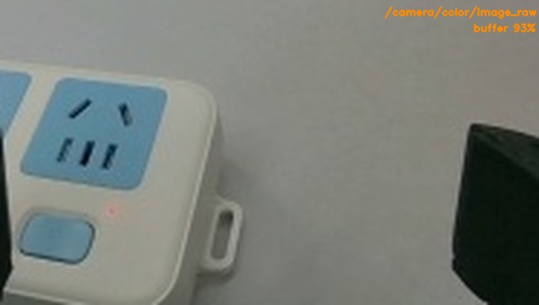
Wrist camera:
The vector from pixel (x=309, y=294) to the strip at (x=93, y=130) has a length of 7.5 centimeters.
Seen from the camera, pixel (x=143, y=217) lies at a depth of 15.6 centimeters.
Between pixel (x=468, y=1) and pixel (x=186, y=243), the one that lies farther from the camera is pixel (x=468, y=1).
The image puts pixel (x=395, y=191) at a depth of 19.8 centimeters.
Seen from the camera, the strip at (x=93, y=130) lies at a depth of 17.0 centimeters.
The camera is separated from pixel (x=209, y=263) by 17.6 centimeters.
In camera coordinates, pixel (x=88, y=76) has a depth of 18.2 centimeters.
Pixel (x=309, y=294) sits 17.9 centimeters from the camera.
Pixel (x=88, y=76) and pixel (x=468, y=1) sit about 14.8 centimeters from each other.
